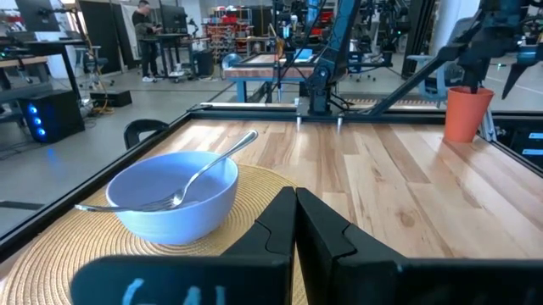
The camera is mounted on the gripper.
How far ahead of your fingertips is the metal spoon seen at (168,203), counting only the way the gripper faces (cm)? I'd say 22.8 cm.
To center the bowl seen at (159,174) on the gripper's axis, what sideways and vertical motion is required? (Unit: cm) You'd move 17.9 cm to the left and 10.8 cm down.
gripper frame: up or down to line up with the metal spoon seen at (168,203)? The gripper should go down.
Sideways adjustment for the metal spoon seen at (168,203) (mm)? Estimate: 153 mm to the left.
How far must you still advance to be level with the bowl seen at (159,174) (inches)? The bowl seen at (159,174): 10.6 in.
